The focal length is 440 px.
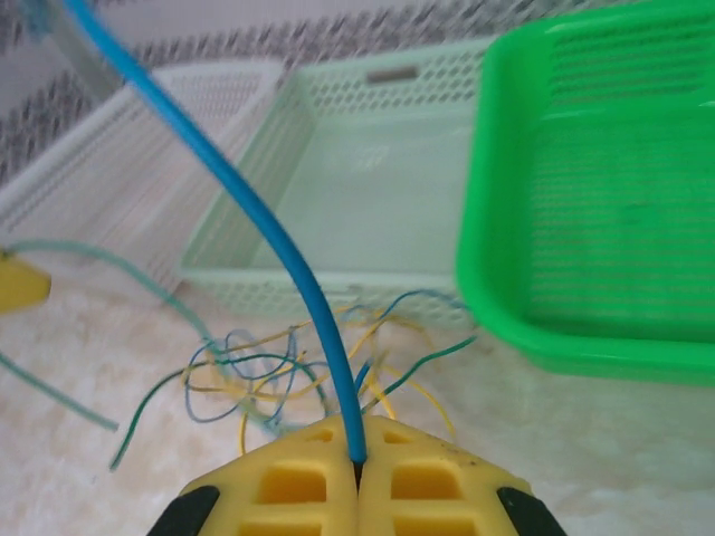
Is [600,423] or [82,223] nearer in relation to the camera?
[600,423]

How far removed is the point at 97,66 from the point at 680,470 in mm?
975

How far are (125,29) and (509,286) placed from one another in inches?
29.13

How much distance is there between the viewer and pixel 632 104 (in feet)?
1.48

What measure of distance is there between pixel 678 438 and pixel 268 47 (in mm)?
662

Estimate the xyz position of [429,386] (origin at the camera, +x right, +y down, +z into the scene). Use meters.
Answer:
(0.054, 0.086, 0.331)

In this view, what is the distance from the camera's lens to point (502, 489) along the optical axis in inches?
2.46

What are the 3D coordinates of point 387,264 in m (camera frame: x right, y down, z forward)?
(0.028, -0.008, 0.414)

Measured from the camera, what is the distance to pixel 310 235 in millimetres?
470

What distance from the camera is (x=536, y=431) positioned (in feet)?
0.95

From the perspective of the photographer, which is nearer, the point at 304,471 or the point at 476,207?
the point at 304,471

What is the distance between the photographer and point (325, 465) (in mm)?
70

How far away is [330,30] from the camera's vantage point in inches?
23.17

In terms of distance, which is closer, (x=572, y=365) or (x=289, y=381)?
(x=572, y=365)

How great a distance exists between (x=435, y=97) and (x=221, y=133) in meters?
0.26

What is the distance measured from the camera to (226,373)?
0.39 meters

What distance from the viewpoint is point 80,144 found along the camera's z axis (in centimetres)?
55.8
